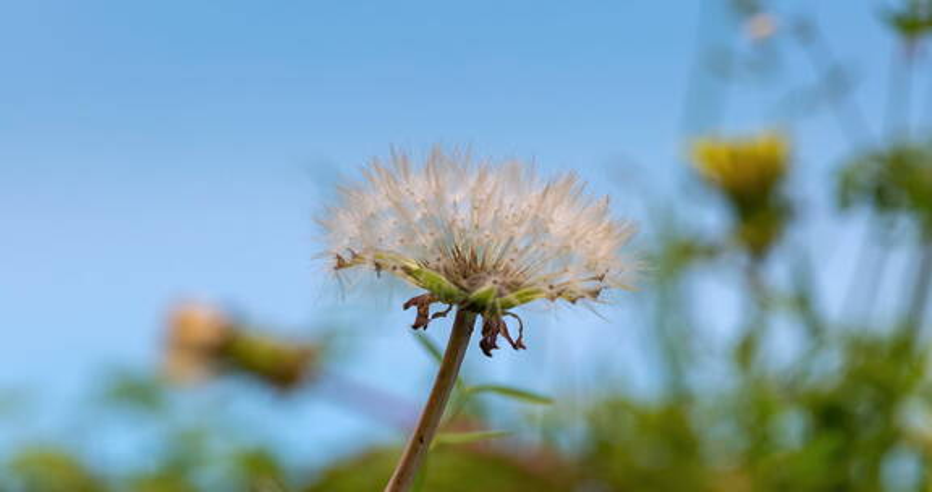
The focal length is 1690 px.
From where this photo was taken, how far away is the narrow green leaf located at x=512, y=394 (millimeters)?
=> 217 millimeters
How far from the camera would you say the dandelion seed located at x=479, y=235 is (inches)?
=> 8.5 inches
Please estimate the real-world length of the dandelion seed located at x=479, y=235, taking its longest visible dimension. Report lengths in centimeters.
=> 4.0 centimeters
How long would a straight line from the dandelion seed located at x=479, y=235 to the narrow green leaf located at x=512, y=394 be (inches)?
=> 0.8 inches
